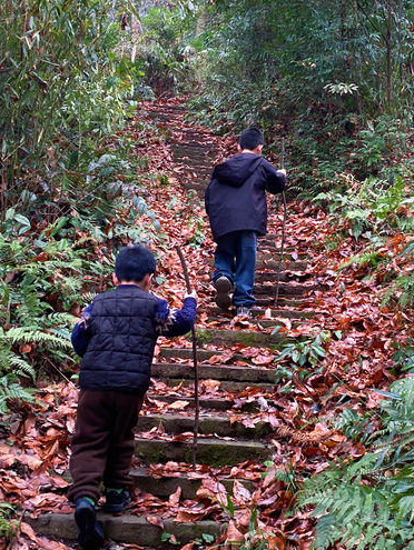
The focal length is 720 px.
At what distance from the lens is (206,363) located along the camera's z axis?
20.2 ft

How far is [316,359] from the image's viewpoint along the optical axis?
5.86 meters

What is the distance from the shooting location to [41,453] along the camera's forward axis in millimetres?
5035

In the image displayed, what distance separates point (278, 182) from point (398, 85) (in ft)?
16.9

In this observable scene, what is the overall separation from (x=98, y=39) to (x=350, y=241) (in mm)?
3733

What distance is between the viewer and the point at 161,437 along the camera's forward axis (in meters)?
5.18

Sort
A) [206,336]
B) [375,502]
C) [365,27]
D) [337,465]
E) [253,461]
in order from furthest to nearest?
[365,27] → [206,336] → [253,461] → [337,465] → [375,502]

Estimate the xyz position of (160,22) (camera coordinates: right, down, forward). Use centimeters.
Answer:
(-139, -757, 2138)

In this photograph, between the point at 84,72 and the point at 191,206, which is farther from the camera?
the point at 191,206

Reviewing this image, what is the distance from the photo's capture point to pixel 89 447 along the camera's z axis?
4286mm

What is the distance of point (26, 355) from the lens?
5.71 m

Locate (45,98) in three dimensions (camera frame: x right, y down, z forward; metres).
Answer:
(-1.58, -1.73, 7.01)

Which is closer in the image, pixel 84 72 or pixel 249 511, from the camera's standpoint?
pixel 249 511

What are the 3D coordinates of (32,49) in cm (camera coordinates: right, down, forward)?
(-161, -209, 664)

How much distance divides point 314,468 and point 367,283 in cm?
314

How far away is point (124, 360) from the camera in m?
4.31

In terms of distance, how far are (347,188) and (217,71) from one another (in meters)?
8.43

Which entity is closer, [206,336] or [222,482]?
[222,482]

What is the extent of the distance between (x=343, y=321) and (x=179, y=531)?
281 centimetres

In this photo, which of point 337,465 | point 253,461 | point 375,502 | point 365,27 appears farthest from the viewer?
point 365,27

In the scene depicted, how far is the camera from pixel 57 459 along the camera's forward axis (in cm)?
503

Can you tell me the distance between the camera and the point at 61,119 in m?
7.51

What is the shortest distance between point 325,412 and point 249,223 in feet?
7.41
